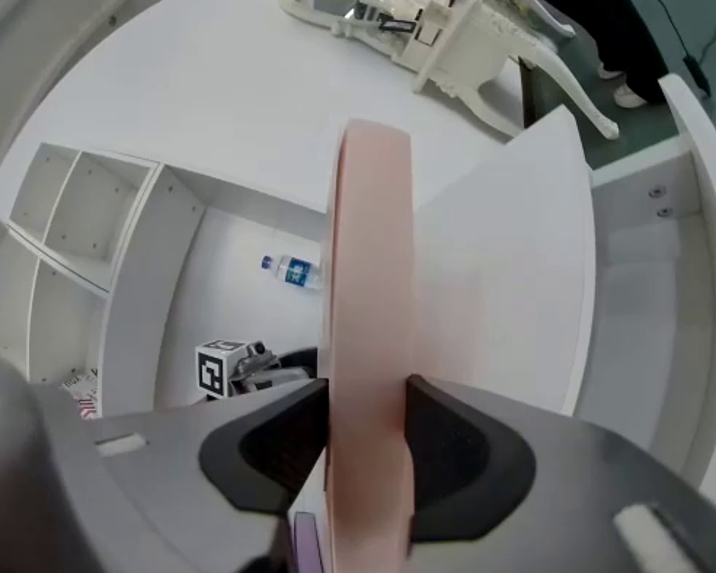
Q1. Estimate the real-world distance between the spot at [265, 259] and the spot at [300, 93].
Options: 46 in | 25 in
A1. 25 in

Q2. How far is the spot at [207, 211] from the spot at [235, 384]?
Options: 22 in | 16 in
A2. 22 in

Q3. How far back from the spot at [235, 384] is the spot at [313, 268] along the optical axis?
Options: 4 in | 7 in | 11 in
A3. 11 in

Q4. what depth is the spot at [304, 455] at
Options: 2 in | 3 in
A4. 3 in

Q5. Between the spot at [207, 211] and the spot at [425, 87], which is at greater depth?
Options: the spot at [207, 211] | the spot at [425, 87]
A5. the spot at [425, 87]

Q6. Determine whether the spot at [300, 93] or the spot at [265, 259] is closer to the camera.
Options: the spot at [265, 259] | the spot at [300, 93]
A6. the spot at [265, 259]

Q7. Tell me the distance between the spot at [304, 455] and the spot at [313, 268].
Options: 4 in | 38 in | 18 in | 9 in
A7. 18 in

